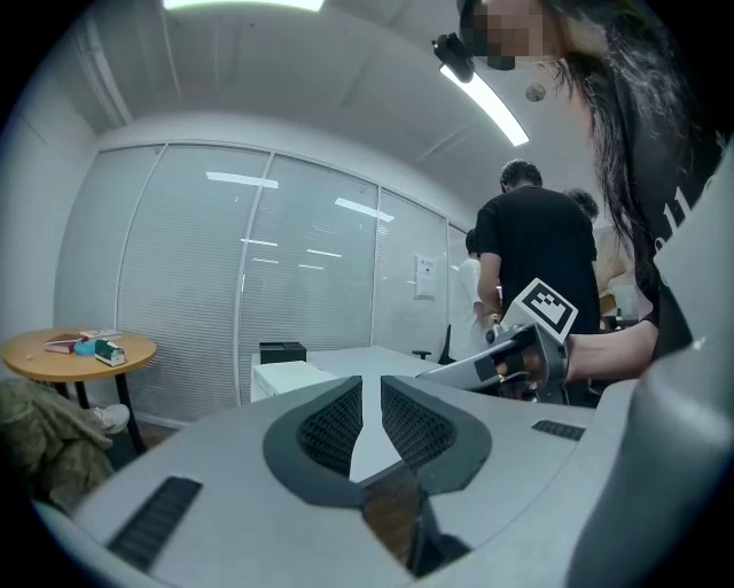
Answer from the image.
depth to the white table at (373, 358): 1.09 meters
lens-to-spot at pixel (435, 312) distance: 1.87 meters
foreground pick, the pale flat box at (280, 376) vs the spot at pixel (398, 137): the pale flat box at (280, 376)
